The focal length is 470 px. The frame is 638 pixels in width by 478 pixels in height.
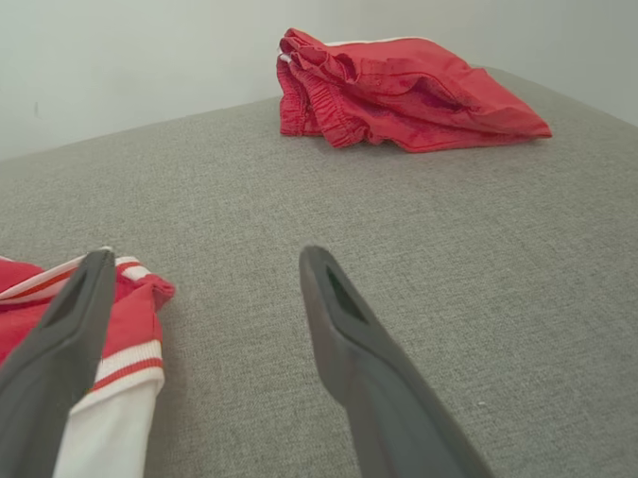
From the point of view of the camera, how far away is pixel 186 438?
16.5 centimetres

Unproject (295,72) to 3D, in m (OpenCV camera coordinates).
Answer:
(-0.018, -0.125, 0.352)

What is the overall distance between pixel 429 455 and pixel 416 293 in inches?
6.24

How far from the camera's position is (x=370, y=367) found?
0.081 meters

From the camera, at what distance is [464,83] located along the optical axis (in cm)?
31.9

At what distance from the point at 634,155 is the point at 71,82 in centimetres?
54.7

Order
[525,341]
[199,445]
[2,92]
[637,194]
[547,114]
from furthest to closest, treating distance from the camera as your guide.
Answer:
[2,92], [547,114], [637,194], [525,341], [199,445]

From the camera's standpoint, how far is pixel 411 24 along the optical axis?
2.047 ft

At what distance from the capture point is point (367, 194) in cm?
28.5

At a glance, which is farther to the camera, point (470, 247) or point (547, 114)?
point (547, 114)

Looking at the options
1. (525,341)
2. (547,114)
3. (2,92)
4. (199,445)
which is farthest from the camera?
(2,92)

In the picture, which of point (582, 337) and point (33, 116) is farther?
point (33, 116)

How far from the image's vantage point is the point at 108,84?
539mm

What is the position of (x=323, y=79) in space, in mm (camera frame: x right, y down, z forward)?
(2, -108, 323)

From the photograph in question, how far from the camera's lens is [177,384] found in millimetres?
182

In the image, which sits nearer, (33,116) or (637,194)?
(637,194)

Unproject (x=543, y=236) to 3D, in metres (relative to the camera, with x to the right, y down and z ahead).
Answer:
(0.109, -0.001, 0.255)

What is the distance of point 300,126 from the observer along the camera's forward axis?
1.140 feet

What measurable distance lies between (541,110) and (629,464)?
0.921 ft

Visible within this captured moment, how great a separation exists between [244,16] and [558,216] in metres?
0.437

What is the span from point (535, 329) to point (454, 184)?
10.8cm

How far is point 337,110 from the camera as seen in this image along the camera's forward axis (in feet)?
1.012

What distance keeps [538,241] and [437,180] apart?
2.65 inches
